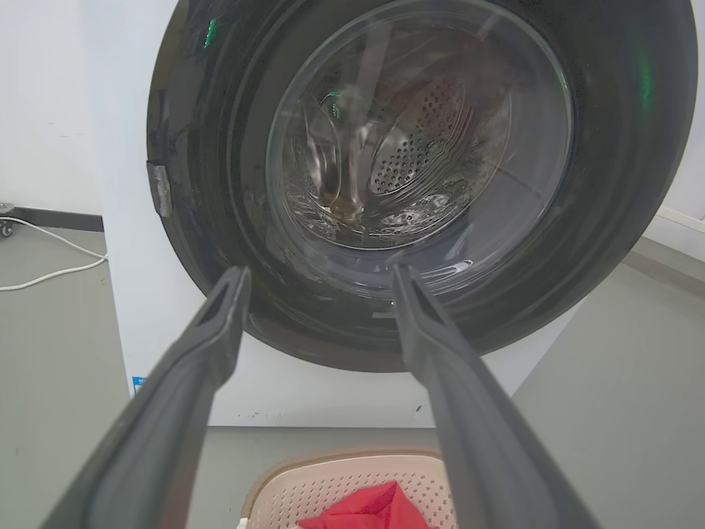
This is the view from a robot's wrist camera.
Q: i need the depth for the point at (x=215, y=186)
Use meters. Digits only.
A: 0.321
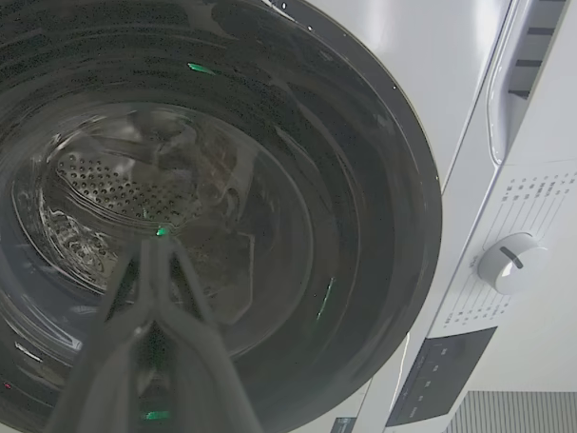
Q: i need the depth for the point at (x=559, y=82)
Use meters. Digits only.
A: 0.418
